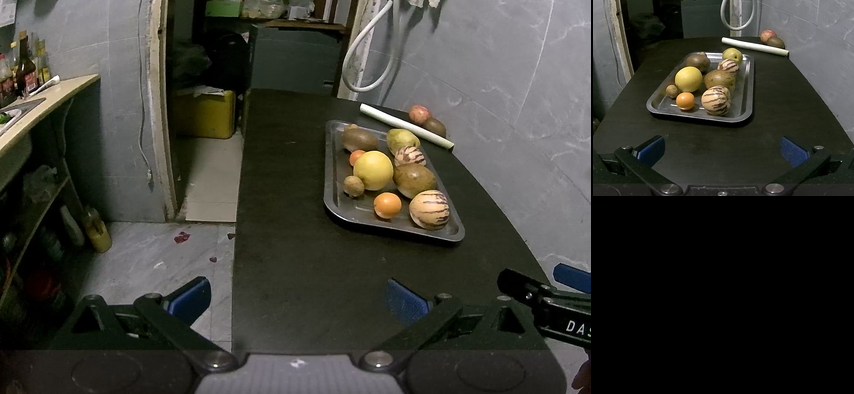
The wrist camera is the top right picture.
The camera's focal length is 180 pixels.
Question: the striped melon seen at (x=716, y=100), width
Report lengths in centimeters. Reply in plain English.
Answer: The true width of the striped melon seen at (x=716, y=100) is 5.1 cm.

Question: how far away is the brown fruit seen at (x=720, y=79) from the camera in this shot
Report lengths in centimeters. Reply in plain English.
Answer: Measured from the camera, the brown fruit seen at (x=720, y=79) is 34.6 cm away.

